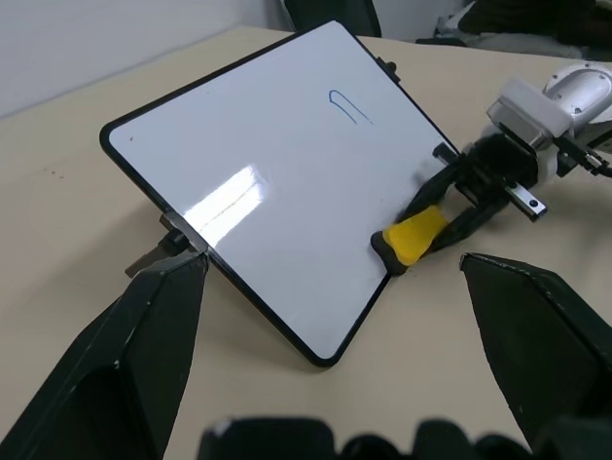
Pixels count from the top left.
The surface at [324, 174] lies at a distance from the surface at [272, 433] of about 24.8 centimetres.
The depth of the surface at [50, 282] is 29.2 centimetres.
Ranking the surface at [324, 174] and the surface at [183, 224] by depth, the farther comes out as the surface at [324, 174].
